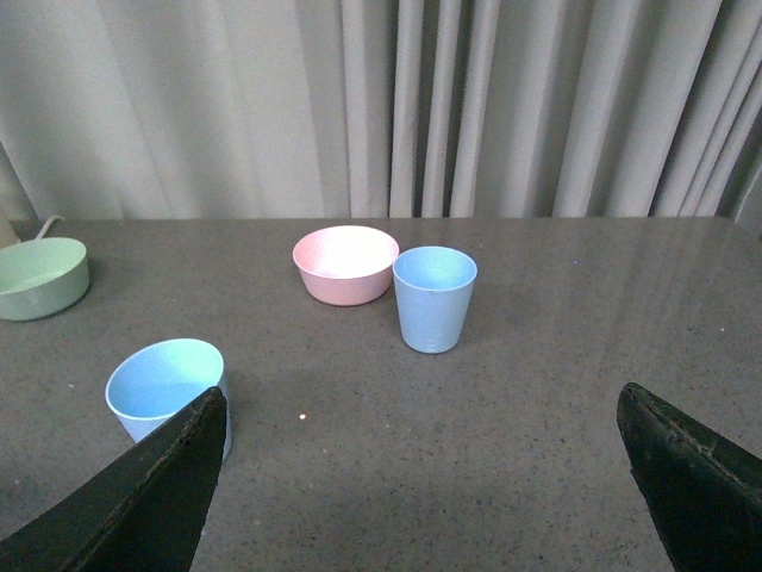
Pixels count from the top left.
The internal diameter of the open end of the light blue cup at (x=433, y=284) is 7.1cm.
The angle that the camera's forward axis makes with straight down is 57°.
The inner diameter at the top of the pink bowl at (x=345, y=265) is 11.5cm.
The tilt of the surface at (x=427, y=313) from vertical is 8°.
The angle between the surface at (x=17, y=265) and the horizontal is 59°.
